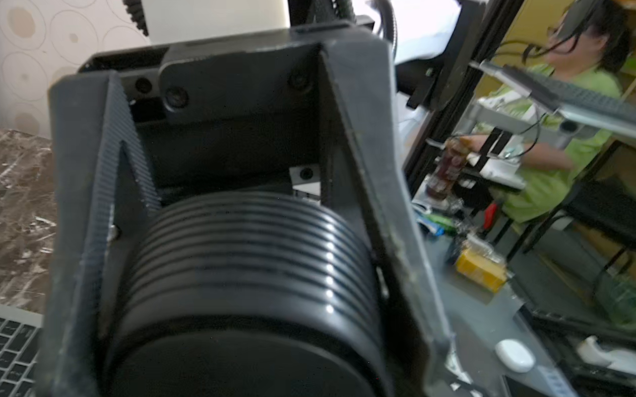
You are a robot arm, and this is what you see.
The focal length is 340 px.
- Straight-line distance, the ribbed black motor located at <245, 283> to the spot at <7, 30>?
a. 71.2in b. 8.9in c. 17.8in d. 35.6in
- d
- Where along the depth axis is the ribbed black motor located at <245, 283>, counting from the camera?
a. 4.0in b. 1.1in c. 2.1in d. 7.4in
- c
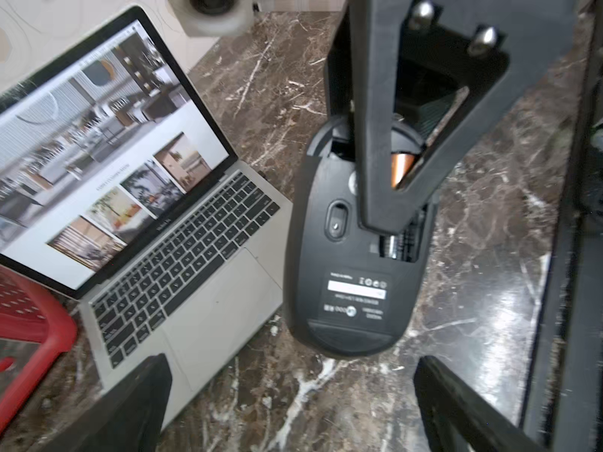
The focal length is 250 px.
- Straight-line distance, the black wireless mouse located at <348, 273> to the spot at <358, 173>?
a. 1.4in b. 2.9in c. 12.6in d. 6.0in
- a
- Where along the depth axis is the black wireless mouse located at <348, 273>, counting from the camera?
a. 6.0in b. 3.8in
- b
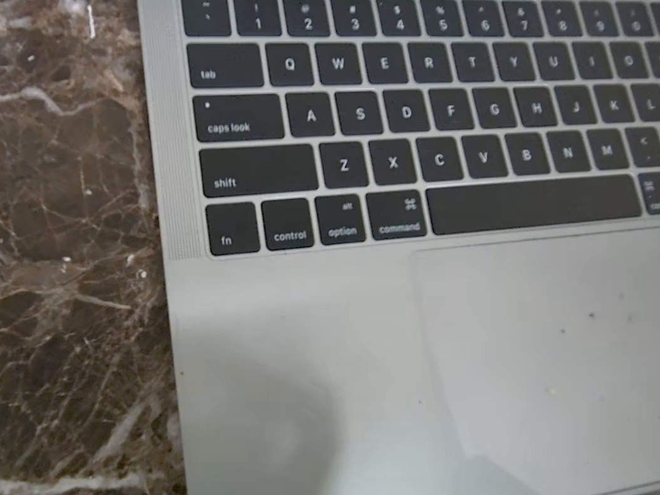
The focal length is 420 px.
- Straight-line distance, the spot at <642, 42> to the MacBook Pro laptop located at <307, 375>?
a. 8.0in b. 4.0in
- a
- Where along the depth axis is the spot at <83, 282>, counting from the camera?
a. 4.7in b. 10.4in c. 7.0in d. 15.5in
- a
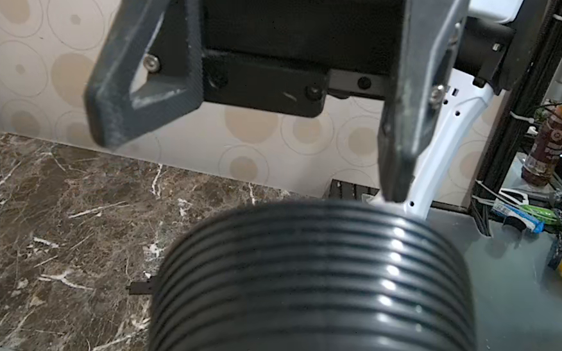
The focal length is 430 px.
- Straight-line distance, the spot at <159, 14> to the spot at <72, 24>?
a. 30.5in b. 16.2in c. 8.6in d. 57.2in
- a
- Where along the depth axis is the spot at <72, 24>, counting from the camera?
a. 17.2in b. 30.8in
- b
